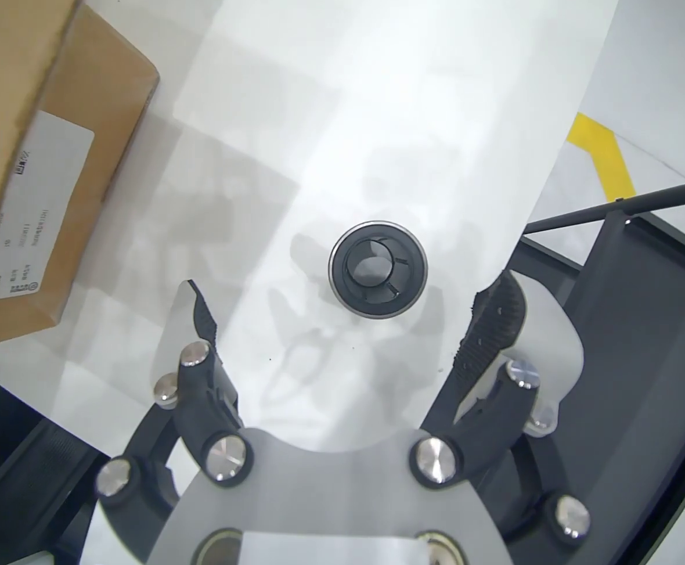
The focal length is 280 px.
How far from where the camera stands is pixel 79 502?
0.550 m

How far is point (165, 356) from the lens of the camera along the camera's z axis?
0.087m

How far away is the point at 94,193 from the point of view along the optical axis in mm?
203

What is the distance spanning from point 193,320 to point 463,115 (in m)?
0.218

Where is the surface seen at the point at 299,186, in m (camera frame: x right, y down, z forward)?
(-0.034, -0.072, 0.206)

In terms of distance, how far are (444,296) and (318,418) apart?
0.140 m

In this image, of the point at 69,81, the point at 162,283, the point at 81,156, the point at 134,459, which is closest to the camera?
the point at 134,459

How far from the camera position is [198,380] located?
0.078 m

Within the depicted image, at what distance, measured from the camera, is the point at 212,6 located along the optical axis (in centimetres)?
19.2

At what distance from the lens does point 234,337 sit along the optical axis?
0.223 metres

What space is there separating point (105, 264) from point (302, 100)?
0.680 feet

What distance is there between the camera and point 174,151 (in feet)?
0.683

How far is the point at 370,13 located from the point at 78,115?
0.698 feet

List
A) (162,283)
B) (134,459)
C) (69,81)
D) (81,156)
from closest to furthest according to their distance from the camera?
(134,459), (69,81), (81,156), (162,283)

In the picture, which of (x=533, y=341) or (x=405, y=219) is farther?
(x=405, y=219)

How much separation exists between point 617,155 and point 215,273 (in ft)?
3.814

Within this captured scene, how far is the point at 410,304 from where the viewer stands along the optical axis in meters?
0.145

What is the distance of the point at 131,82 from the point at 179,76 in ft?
0.113

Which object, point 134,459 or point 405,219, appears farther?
point 405,219

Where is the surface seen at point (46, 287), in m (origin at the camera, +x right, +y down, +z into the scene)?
(-0.229, 0.004, 0.201)

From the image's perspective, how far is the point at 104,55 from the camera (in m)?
0.153

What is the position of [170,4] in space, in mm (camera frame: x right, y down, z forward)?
(-138, -221, 194)
